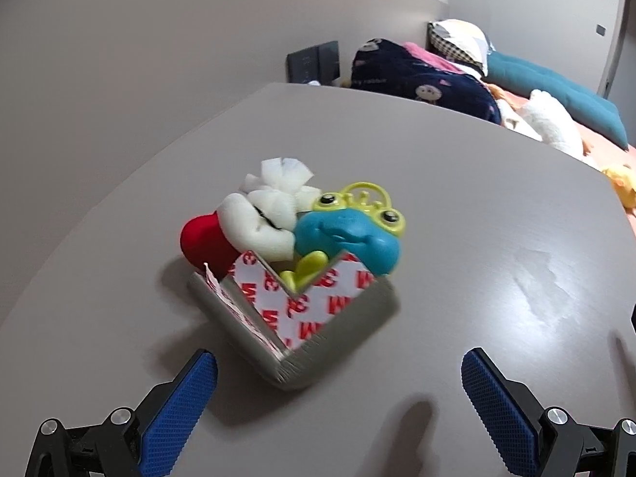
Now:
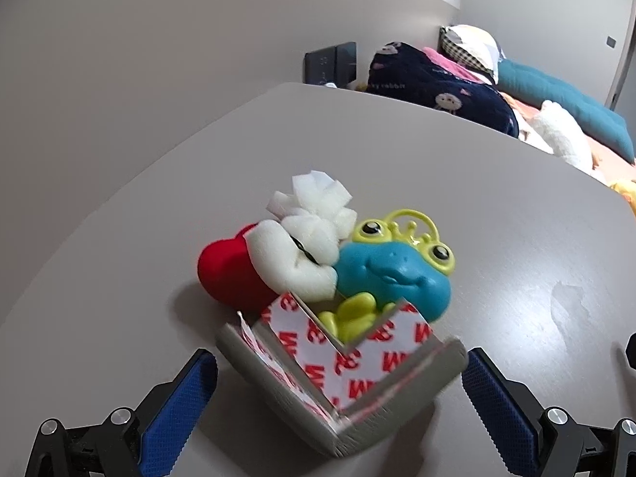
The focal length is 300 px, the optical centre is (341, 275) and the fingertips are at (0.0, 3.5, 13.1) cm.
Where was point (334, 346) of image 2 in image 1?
[285, 292]
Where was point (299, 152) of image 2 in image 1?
[281, 148]
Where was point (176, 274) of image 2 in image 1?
[164, 251]
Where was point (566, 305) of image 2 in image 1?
[544, 286]
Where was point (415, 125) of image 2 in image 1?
[395, 118]
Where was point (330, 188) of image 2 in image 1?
[294, 168]
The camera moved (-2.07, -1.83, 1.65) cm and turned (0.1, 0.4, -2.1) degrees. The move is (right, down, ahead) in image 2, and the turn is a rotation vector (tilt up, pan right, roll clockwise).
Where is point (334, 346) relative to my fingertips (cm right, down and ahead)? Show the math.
Match in image 1: (285, 292)
Lens distortion: small
With the camera's turn undone = (285, 292) rotated by (-0.1, -0.4, 2.1) degrees = (282, 290)
Disparity in y = 290 - 346 = -56 px
Pixels from centre = 290 - 275 = 15 px
Depth = (focal length * move down - pixels from centre * move ahead) / disparity = (300 * (-1.83) - 15 * 1.65) / (-56) = (-549 - 24.75) / (-56) = -573.75 / (-56) = 10.2 cm
Right of the camera = (x - centre x) * depth / focal length = (334 - 341) * 10.2 / 300 = -0.2 cm
Down from the camera = (y - centre y) * depth / focal length = (346 - 275) * 10.2 / 300 = 2.4 cm
From the fingertips = (right, down, depth) - fingertips = (-0.2, 2.4, 10.2) - (0.0, 3.5, 13.1) = (-0.2, -1.1, -2.9) cm
Between the fingers? maybe
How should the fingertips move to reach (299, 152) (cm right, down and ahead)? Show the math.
Match in image 1: (281, 148)
Lens distortion: too large to triangulate
Depth ~ 23.0 cm
Right of the camera ~ -3.5 cm
Down from the camera ~ -10.1 cm
From the fingertips = (right, down, depth) - fingertips = (-3.5, -10.1, 23.0) - (0.0, 3.5, 13.1) = (-3.5, -13.6, 9.9) cm
Between the fingers? no
